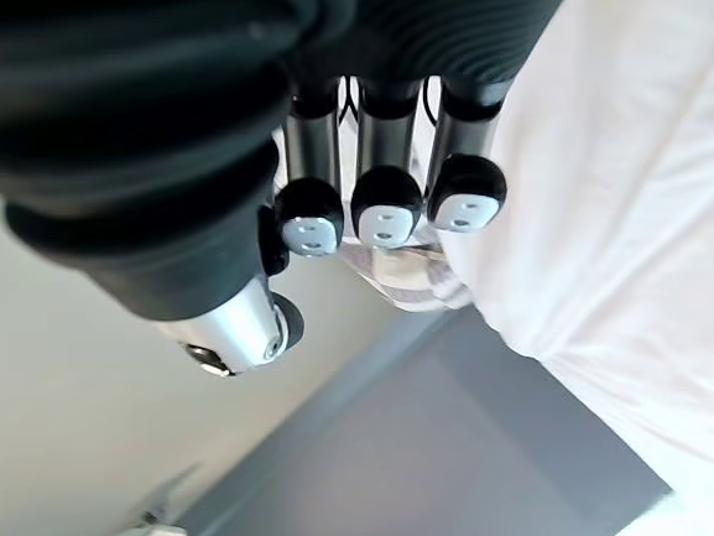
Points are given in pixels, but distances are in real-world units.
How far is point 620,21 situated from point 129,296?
0.292m

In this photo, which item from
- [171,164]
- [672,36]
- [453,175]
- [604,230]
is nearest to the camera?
[171,164]

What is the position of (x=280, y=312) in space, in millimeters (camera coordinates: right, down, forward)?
(-23, 13, 111)

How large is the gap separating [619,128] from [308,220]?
0.859 feet

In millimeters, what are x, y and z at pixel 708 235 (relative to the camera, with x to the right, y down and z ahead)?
(254, -23, 270)

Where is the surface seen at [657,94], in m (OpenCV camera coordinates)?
(0.186, -0.107, 0.235)

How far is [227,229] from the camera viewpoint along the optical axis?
6.3cm

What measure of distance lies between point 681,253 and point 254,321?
0.342 m

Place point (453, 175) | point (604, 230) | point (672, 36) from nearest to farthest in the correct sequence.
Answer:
point (453, 175)
point (672, 36)
point (604, 230)

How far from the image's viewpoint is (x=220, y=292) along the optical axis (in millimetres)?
78

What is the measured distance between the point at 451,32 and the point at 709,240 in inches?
12.33

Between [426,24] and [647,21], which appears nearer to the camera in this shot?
[426,24]

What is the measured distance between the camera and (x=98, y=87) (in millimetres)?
43

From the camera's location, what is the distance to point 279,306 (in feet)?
0.372

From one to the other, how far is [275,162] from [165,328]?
4.5 cm

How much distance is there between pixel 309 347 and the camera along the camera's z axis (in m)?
1.500

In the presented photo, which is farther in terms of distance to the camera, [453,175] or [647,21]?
[647,21]

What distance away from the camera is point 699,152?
0.785 ft

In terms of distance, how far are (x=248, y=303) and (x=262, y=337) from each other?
0.058 ft

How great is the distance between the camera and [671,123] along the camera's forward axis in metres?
0.240

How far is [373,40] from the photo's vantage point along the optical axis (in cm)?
7.0

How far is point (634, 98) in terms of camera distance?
9.71 inches

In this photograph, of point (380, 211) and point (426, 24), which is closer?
point (426, 24)
